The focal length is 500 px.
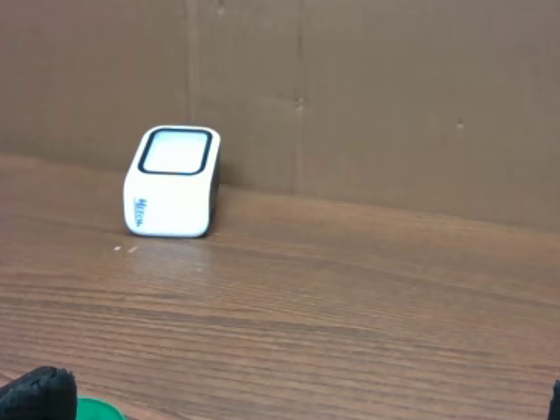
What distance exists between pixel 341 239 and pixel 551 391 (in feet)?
0.851

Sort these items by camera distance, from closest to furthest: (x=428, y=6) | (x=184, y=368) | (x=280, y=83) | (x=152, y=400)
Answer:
(x=152, y=400) < (x=184, y=368) < (x=428, y=6) < (x=280, y=83)

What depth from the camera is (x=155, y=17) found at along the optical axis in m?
0.623

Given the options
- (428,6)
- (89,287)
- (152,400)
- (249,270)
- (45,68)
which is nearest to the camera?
(152,400)

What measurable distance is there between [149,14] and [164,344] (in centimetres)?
42.5

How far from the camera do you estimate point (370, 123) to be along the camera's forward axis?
0.592m

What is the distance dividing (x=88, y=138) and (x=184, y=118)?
16.1 centimetres

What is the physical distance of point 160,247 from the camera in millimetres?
523

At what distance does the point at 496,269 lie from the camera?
499 mm

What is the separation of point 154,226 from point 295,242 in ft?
0.490

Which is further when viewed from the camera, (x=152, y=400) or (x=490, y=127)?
(x=490, y=127)

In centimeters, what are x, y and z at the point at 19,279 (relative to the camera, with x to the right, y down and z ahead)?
(-23.3, 6.3, 46.2)

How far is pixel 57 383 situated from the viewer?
0.093 metres

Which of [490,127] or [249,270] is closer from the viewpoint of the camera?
[249,270]

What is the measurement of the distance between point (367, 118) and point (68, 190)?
1.272 ft

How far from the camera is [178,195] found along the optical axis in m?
0.519

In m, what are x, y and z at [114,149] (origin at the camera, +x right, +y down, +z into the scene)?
(-0.232, -0.085, 0.721)

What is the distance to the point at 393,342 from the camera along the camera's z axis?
1.282 ft

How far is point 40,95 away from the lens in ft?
2.374

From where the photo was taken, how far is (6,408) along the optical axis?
0.079 m

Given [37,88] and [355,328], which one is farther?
[37,88]

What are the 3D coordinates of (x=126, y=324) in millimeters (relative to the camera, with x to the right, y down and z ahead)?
(-122, 92, 409)

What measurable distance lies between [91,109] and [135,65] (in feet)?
0.331
